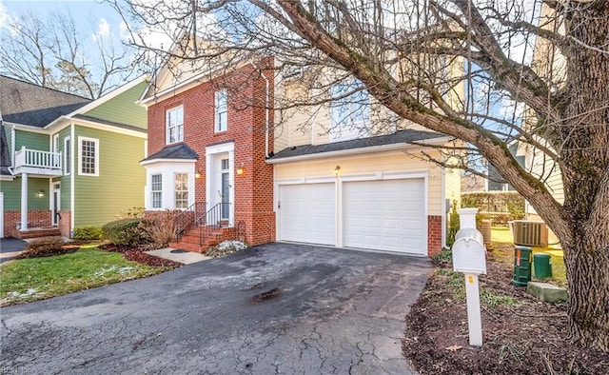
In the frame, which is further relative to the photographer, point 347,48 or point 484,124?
point 484,124

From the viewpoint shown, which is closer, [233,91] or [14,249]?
[233,91]

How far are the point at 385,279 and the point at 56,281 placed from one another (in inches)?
289

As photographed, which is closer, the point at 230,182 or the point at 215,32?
the point at 215,32

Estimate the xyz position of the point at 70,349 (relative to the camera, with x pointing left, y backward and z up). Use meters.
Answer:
(2.85, -3.56, -1.98)

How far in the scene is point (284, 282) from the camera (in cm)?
620

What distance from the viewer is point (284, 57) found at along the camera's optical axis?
4934 millimetres

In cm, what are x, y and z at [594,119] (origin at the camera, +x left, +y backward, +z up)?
(-304, -306, 71)

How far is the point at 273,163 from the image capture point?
11.0 metres

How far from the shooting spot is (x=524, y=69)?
373cm

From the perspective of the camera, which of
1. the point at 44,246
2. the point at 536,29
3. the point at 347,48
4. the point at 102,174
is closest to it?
the point at 347,48

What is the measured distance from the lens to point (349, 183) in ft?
31.9

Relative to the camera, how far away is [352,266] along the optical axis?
24.2 ft

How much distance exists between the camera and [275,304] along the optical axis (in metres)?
4.97

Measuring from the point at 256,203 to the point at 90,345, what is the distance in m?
7.01

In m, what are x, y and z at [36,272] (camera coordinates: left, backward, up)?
(6.79, -7.41, -2.16)

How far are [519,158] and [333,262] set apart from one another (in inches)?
728

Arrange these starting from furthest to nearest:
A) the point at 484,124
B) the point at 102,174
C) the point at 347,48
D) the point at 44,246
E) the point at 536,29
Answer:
the point at 102,174 > the point at 44,246 > the point at 484,124 > the point at 536,29 > the point at 347,48

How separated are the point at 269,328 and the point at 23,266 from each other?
846 cm

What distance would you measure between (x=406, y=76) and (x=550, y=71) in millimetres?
1604

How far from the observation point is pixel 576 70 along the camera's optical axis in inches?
125

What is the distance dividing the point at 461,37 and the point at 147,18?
177 inches

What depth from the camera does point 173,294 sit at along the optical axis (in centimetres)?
560
